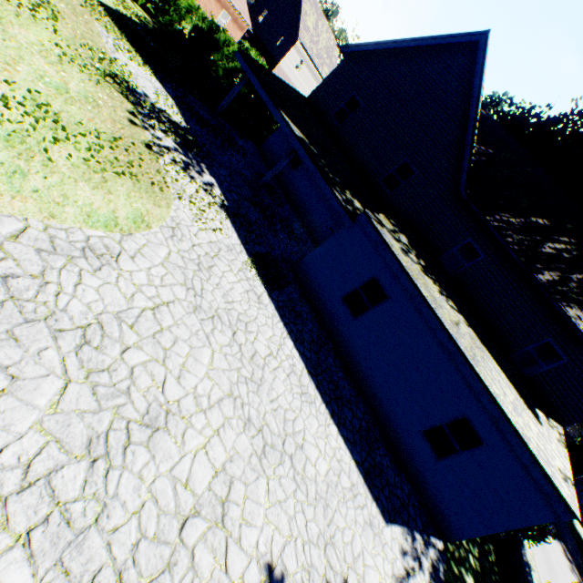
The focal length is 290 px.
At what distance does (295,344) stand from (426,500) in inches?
256

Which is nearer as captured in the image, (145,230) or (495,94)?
(145,230)

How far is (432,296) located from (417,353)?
1.96 m

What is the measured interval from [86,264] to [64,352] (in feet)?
5.25

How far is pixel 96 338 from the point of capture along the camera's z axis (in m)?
4.22

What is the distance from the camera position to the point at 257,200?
1284 cm

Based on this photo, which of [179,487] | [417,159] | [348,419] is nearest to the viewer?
[179,487]

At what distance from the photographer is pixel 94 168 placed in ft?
20.2

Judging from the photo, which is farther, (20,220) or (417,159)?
(417,159)

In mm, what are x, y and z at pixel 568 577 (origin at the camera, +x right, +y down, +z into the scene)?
(17247, 17757, 18125)

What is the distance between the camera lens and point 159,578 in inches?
129

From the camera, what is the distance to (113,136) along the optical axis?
7312 millimetres

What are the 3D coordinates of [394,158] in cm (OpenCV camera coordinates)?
(521, -673, 1470)

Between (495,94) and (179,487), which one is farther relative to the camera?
(495,94)

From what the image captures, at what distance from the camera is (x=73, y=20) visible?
29.8ft

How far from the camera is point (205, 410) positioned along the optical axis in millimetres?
4945

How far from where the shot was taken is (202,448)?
4.53 m

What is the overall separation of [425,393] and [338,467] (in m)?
4.07

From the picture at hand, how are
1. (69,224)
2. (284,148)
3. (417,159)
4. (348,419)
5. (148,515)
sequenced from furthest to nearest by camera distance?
(284,148) → (417,159) → (348,419) → (69,224) → (148,515)

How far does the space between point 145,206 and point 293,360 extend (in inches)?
208

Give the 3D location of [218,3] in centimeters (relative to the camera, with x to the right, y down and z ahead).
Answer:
(-714, -2808, 2839)

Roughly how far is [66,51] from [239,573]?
12.2m

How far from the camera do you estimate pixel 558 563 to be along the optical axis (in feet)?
59.5
